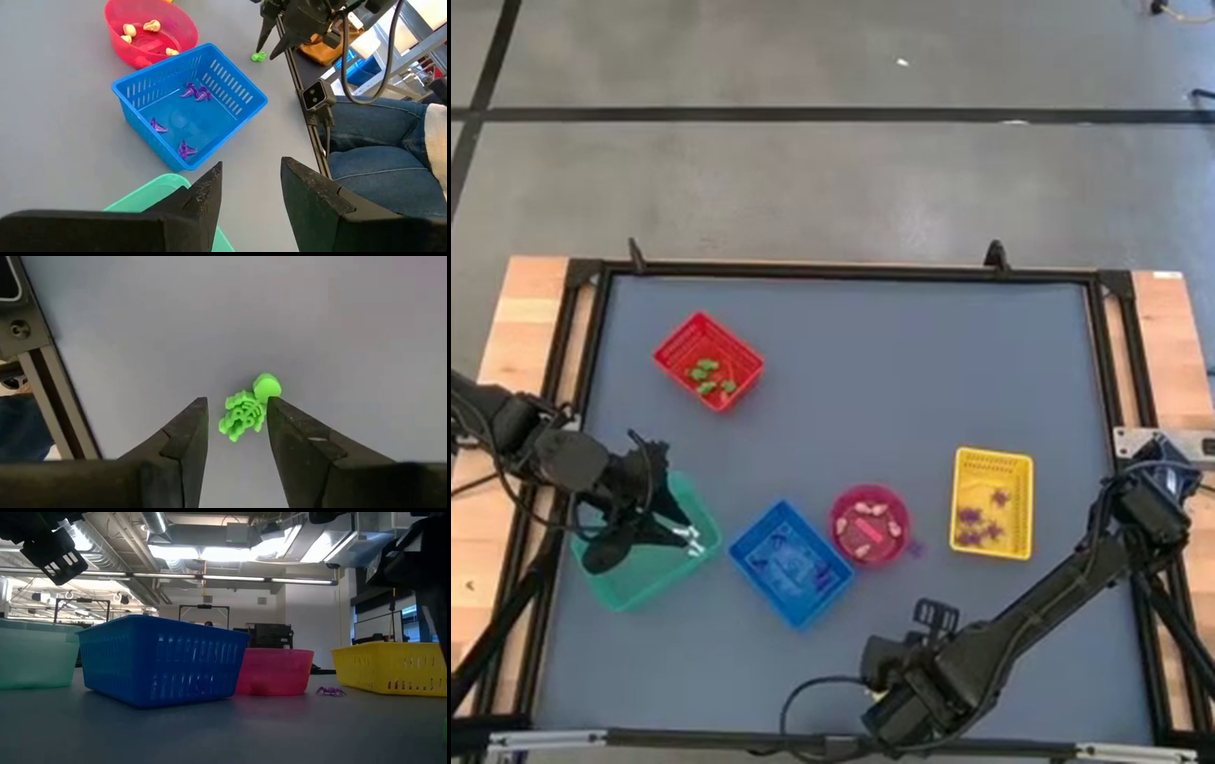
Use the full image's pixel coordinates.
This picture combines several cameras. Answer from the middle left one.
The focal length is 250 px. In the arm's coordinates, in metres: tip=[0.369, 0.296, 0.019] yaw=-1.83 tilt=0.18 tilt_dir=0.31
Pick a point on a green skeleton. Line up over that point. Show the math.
Green skeleton: pixel (245, 409)
Spot straight below the gripper: (238, 403)
Offset right in the image ≈ 0.004 m
Offset up in the image ≈ -0.003 m
Image right, in the arm's axes = (cos(yaw), sin(yaw)) = (cos(-1.83), sin(-1.83)) = (-0.256, -0.967)
Image up, in the arm's axes = (-sin(yaw), cos(yaw)) = (0.967, -0.256)
Move = offset right * image right + offset up * image up = 0.004 * (-0.256, -0.967) + (-0.003) * (0.967, -0.256) = (-0.004, -0.003) m
New position = tip + move = (0.369, 0.296) + (-0.004, -0.003) = (0.365, 0.293) m
Length of the move = sqrt((-0.004)^2 + (-0.003)^2) = 0.005 m
Lined up already (within 0.02 m)? 0.005 < 0.02, so yes
